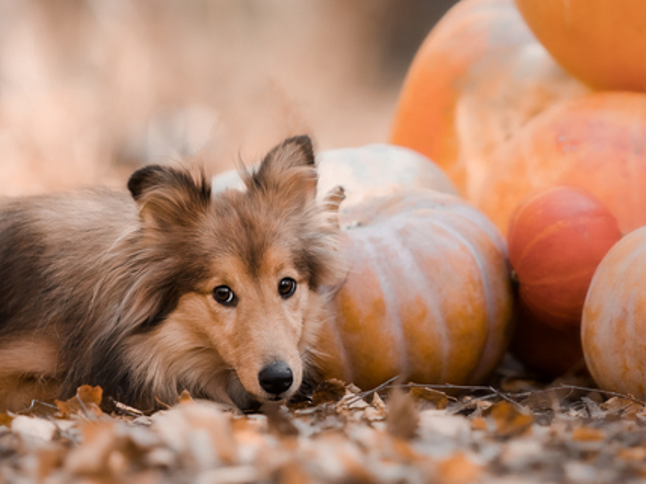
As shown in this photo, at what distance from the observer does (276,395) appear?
3000 mm

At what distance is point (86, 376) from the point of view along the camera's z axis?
3.28m

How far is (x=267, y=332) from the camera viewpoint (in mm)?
3044

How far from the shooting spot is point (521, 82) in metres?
5.00

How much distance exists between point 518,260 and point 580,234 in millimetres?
303

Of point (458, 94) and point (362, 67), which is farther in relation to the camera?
point (362, 67)

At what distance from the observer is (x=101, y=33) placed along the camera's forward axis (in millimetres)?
11243

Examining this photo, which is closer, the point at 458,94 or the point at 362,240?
the point at 362,240

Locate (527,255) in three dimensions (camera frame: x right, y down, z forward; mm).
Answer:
(897, 60, 3729)

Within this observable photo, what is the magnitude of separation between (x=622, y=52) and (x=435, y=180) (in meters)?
1.16

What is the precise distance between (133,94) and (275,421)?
9.03 m

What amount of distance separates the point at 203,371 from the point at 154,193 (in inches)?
29.0

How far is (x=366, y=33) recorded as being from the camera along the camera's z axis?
42.0ft

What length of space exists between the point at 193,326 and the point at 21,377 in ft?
2.25

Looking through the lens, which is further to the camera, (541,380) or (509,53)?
(509,53)

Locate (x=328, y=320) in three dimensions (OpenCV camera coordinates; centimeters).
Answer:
(2, 32, 355)

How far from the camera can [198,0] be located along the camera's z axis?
40.1 ft

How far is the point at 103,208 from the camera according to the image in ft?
11.7

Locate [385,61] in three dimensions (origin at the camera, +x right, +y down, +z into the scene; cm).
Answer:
(94, -270, 1285)

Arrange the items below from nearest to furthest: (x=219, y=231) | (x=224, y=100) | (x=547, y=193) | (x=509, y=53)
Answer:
(x=219, y=231) < (x=547, y=193) < (x=509, y=53) < (x=224, y=100)

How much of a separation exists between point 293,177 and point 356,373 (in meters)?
0.87

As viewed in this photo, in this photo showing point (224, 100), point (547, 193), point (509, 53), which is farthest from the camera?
point (224, 100)

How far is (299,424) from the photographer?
2571mm
